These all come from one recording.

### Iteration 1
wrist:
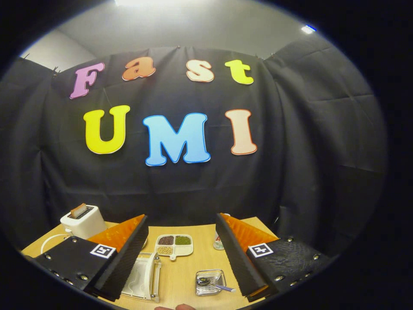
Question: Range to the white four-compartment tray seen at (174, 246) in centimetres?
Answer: 44.6

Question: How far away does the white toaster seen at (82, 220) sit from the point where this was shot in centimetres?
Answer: 32.7


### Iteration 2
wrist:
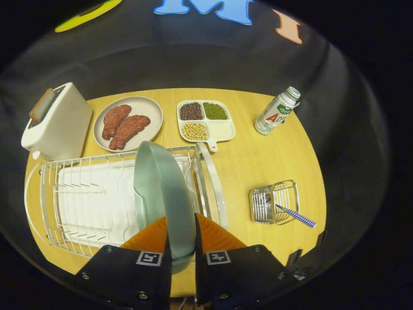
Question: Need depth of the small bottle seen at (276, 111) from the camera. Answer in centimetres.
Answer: 32.6

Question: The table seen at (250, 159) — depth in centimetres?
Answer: 37.7

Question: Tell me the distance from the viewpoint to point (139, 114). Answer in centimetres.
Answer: 36.1

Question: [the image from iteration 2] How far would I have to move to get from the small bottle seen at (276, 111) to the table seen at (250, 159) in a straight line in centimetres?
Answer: 16.8

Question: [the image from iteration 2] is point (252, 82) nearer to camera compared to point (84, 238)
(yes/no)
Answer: No.

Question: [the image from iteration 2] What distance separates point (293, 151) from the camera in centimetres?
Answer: 43.4

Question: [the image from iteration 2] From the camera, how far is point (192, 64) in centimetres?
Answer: 42.8

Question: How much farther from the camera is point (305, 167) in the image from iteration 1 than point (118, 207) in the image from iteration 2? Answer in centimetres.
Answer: 44.8

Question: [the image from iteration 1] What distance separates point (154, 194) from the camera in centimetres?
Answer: 68.4

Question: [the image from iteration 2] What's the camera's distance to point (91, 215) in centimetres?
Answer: 21.3

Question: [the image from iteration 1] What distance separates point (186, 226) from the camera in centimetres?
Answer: 63.7

